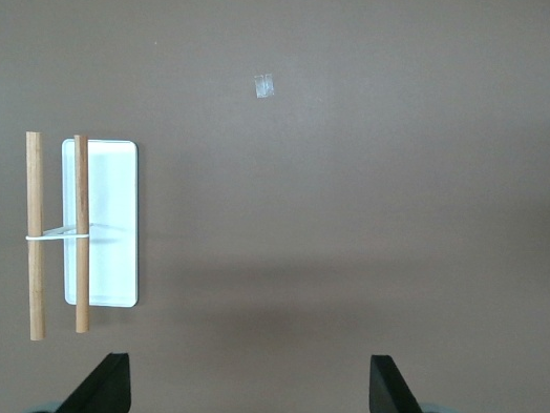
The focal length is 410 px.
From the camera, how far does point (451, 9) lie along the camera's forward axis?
541 mm

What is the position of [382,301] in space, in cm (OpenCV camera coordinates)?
(15.5, 13.6, 58.4)

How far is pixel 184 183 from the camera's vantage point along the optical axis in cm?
58.0

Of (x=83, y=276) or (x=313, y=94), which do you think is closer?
(x=83, y=276)

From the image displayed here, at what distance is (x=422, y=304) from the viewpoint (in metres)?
0.582

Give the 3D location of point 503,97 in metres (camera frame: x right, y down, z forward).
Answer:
(0.311, -0.149, 0.549)

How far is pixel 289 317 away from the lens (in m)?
0.593

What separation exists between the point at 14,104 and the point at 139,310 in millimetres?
346

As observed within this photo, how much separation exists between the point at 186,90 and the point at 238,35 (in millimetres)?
105

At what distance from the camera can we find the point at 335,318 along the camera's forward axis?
59.0 cm

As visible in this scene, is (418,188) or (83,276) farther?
(418,188)

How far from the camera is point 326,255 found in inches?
22.88

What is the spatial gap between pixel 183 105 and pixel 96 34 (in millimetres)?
156

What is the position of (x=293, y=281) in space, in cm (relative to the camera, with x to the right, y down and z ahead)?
(2.7, 10.8, 58.7)

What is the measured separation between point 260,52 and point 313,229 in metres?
0.256

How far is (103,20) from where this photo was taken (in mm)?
562

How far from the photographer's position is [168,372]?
61.0 centimetres

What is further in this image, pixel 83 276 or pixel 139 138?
pixel 139 138

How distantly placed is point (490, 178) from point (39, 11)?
0.670 metres

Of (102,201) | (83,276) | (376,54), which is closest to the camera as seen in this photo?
(83,276)

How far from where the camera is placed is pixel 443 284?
1.896ft

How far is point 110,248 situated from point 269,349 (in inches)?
10.84

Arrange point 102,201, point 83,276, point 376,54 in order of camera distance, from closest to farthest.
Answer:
point 83,276 → point 376,54 → point 102,201
